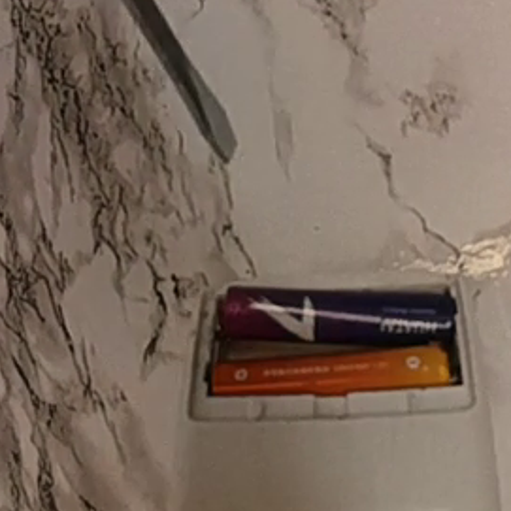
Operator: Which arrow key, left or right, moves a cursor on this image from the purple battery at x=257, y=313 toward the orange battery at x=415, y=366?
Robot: Right
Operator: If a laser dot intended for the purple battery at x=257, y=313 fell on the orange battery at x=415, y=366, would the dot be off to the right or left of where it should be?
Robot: Right
